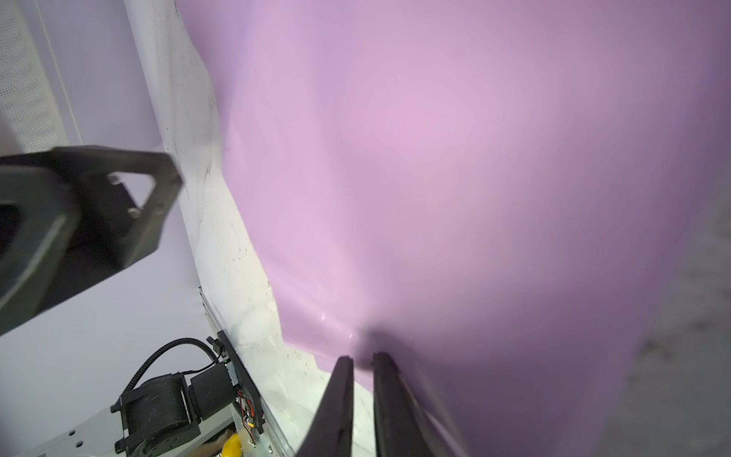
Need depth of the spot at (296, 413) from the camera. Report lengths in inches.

Around 8.8 in.

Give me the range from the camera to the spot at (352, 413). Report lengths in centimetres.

Around 7.6 cm.

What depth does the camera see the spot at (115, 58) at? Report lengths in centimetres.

Around 50.3 cm.

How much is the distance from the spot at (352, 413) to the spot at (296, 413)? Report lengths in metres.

Around 0.187 m.

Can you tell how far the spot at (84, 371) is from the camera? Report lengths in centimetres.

Around 55.0 cm.

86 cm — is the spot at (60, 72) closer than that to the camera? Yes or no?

Yes.

